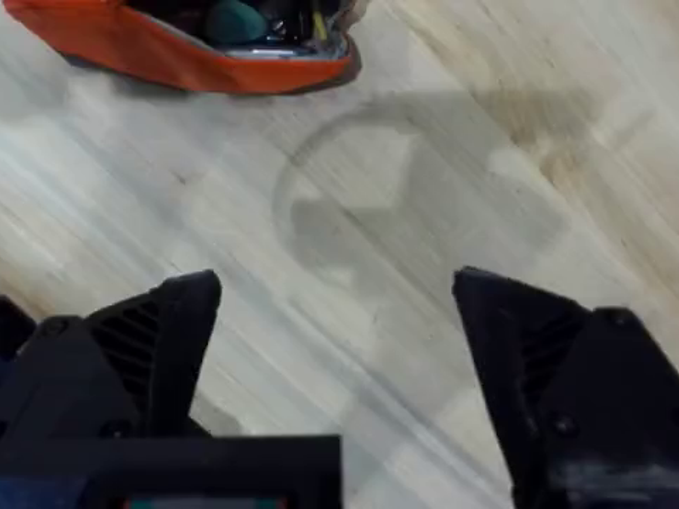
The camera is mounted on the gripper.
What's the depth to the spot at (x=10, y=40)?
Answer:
Roughly 39.9 cm.
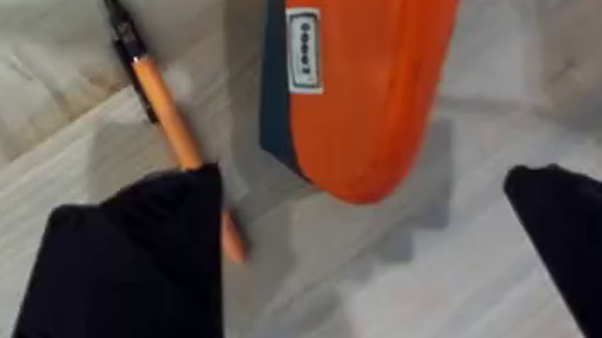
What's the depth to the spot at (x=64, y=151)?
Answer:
Roughly 29.2 cm.
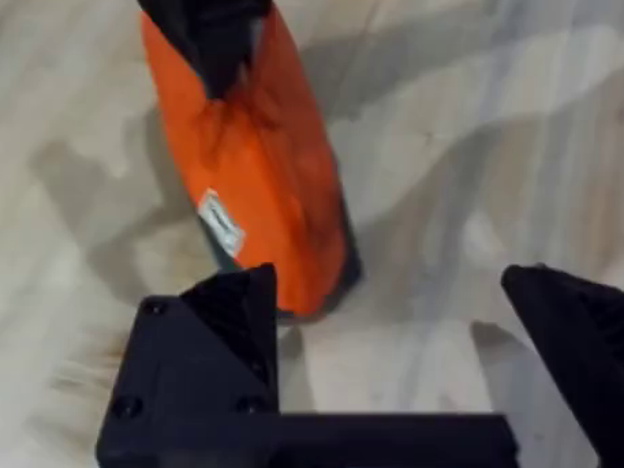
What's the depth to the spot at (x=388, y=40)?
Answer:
Roughly 40.2 cm.
